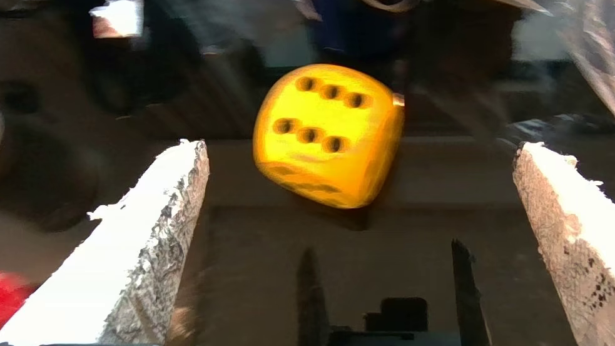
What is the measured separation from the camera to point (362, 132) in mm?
166

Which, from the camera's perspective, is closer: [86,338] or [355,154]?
[86,338]

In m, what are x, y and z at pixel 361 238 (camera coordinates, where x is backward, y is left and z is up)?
(-0.194, -0.026, -0.032)

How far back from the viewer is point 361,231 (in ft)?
0.641

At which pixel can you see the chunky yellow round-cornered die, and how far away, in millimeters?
(328, 134), 164 millimeters

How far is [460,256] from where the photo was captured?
0.590ft

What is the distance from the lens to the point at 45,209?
24.0 cm

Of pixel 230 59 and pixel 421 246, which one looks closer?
pixel 421 246

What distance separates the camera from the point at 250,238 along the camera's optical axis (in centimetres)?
20.6

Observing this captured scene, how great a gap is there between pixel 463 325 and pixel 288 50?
7.08 inches

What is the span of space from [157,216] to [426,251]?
0.133 meters

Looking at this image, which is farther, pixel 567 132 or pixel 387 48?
pixel 387 48

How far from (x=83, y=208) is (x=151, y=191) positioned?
0.550 feet

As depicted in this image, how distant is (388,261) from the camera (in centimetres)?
18.6

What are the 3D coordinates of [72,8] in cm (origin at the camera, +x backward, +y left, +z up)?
(-27.1, 15.5, 10.9)

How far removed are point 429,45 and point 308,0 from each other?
0.074 meters

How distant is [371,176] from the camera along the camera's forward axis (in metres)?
0.170

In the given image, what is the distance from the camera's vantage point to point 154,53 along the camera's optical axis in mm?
269
